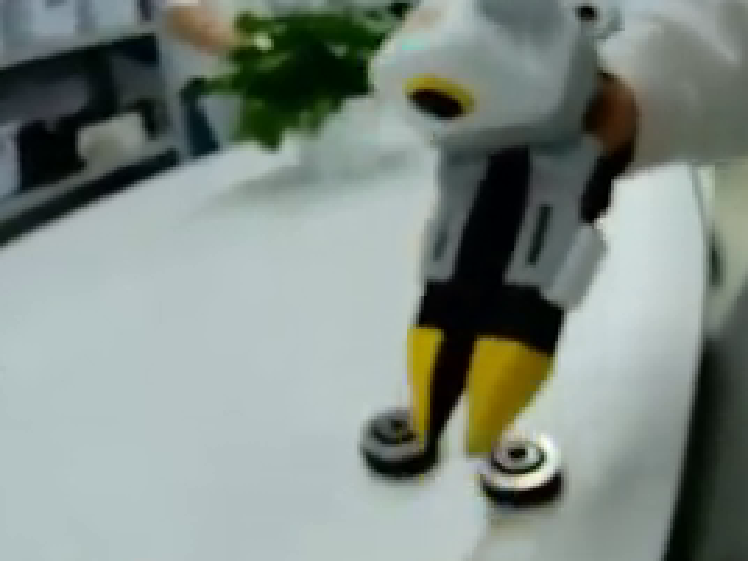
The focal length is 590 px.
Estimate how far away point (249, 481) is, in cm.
31.4
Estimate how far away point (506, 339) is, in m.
0.219
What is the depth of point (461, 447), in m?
0.326
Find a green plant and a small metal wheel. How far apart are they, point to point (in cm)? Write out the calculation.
Green plant: at (297, 65), depth ≈ 84.0 cm
Small metal wheel: at (397, 450), depth ≈ 30.3 cm
Difference across the image ≈ 49.3 cm
Depth difference = 84.0 - 30.3 = 53.7 cm
Straight-line distance = √(difference across the image² + depth difference²) = √(49.3² + 53.7²) = 72.9 cm
